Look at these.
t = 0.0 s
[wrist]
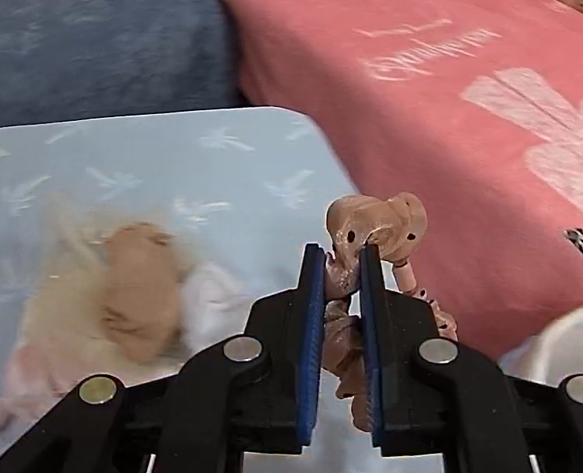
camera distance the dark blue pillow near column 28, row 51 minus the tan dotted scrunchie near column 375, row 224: 39.8 cm
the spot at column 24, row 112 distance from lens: 54.1 cm
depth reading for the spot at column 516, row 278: 46.5 cm
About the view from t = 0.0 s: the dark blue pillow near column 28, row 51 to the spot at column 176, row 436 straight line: 63.7 cm
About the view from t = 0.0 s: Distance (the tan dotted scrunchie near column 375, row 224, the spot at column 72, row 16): 66.5 cm
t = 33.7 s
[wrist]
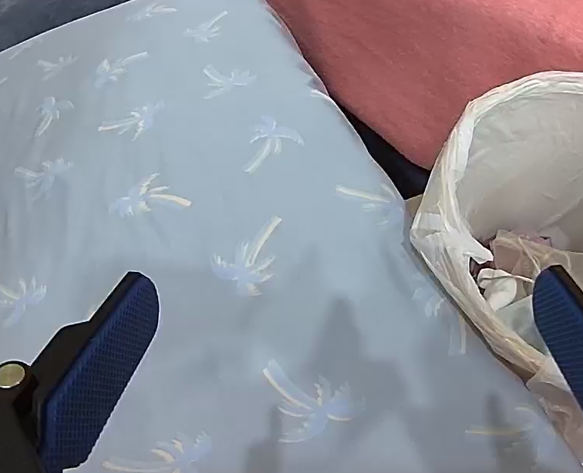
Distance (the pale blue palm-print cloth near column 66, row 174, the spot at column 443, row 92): 35.2 cm
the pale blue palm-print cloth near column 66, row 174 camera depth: 33.5 cm
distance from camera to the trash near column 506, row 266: 38.4 cm
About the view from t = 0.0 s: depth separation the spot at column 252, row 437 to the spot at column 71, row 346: 17.5 cm
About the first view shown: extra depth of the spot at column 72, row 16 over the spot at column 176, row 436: 53.6 cm
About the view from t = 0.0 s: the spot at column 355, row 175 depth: 59.5 cm
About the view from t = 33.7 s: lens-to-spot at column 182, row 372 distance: 24.4 cm
